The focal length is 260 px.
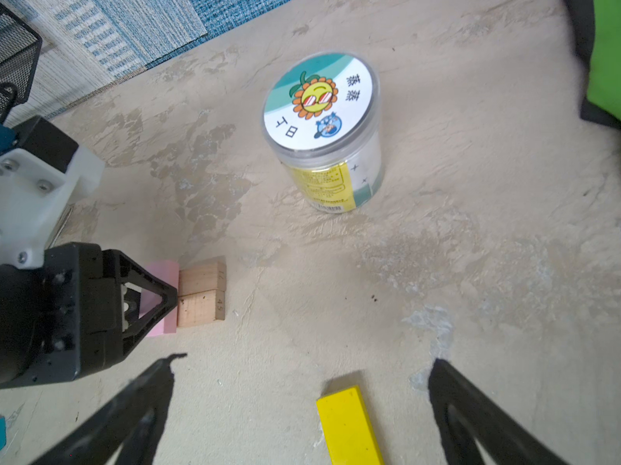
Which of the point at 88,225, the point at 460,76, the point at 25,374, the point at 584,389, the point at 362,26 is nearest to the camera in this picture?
the point at 25,374

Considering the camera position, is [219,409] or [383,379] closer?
[383,379]

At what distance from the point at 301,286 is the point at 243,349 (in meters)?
0.071

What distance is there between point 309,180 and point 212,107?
9.11 inches

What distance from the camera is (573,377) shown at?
0.162 meters

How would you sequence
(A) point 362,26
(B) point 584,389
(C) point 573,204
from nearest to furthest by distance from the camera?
(B) point 584,389 < (C) point 573,204 < (A) point 362,26

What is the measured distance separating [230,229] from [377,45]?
0.249 metres

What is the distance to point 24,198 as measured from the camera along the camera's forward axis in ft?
0.495

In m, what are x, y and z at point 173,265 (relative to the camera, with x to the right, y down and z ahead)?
(-0.128, 0.029, 0.239)

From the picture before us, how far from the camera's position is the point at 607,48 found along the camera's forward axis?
0.201m

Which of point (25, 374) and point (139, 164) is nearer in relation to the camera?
point (25, 374)

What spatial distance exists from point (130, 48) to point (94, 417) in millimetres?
553

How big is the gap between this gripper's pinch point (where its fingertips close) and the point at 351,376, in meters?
0.116

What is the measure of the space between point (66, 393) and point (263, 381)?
22.2 cm

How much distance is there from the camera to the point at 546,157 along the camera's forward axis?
0.673ft

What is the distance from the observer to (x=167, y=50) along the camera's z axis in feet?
1.439

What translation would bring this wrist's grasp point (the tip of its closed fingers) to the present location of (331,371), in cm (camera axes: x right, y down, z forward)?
(2.0, 4.8, 10.4)

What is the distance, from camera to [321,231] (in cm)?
23.8

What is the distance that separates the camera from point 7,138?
146 mm

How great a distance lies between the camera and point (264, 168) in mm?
281

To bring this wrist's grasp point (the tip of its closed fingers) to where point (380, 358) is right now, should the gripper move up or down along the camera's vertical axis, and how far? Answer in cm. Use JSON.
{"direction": "down", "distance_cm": 3.6}

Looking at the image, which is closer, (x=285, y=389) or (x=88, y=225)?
(x=285, y=389)

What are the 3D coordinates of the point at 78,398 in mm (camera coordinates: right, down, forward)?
(-233, 156, 255)

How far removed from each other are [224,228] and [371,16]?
28.9 centimetres

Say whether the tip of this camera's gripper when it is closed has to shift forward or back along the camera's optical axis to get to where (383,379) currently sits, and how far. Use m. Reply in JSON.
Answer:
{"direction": "forward", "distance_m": 0.093}

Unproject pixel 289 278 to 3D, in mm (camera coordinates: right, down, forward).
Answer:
(-19, 38, 232)

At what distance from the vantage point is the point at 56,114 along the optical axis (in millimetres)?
473
